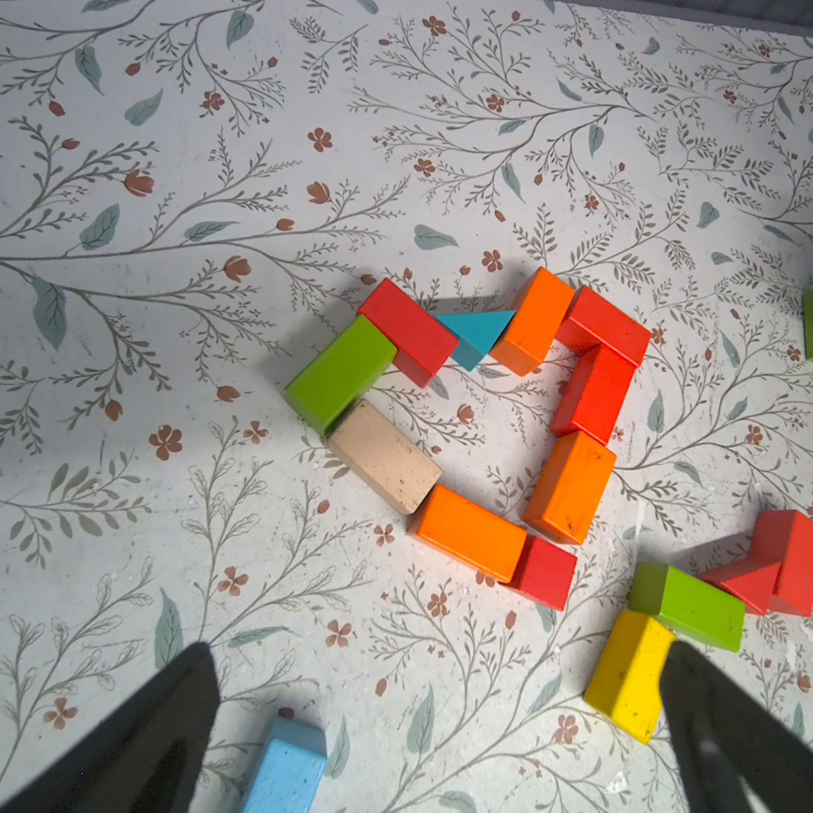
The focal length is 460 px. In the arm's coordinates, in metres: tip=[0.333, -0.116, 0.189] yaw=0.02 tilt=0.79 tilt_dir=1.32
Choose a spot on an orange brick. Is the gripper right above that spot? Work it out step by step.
Orange brick: pixel (579, 467)
Going straight down, the gripper lands at: (354, 592)
Offset right in the image ~ 0.129 m
Offset up in the image ~ 0.066 m
Image right, in the arm's axes = (cos(yaw), sin(yaw)) = (cos(0.02), sin(0.02)) = (1.000, 0.020)
Image up, in the arm's axes = (-sin(yaw), cos(yaw)) = (-0.020, 1.000)
Move = offset right * image right + offset up * image up = 0.129 * (1.000, 0.020) + 0.066 * (-0.020, 1.000) = (0.128, 0.069) m
Goal = tip + move = (0.333, -0.116) + (0.128, 0.069) = (0.461, -0.047) m
Length of the move = sqrt(0.128**2 + 0.069**2) = 0.145 m
Lined up (within 0.02 m)? 0.145 >= 0.02, so no
